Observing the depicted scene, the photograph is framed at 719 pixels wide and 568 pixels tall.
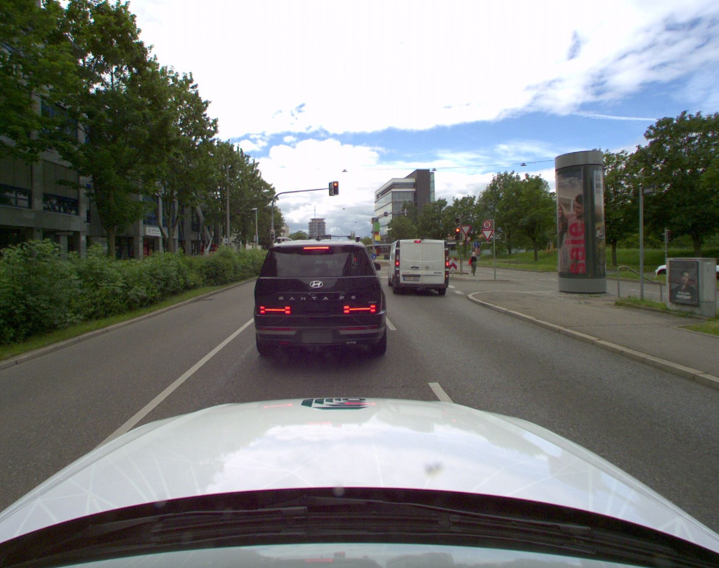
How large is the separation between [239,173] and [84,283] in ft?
124

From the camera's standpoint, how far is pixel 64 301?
761 cm

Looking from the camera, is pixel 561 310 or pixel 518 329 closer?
pixel 518 329

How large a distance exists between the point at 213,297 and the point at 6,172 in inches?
508

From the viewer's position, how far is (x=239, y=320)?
8979mm

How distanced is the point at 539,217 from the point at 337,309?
44.3 metres

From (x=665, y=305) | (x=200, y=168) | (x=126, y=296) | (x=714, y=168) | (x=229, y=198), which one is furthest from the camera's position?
(x=229, y=198)

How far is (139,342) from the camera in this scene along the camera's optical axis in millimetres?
6966

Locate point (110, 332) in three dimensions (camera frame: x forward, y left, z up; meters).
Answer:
(8.15, 5.39, -1.02)

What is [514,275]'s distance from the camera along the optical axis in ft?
93.9

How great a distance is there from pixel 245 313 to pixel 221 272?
339 inches

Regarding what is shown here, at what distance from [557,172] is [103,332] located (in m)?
14.8

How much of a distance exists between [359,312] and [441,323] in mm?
3613

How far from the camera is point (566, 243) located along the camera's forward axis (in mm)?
14241

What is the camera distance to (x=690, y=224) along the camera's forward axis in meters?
32.7

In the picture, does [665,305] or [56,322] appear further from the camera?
[665,305]

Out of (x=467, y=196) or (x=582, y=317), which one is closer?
(x=582, y=317)

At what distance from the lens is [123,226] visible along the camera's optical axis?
19.4 meters

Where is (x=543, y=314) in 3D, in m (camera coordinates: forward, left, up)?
(9.06, -3.98, -0.62)

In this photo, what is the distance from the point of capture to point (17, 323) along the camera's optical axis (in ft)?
21.9

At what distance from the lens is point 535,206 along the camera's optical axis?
45.6 metres

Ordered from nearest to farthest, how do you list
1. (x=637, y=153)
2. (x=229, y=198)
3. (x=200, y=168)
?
(x=200, y=168), (x=637, y=153), (x=229, y=198)

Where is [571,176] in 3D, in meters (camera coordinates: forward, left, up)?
(13.86, -7.22, 3.68)
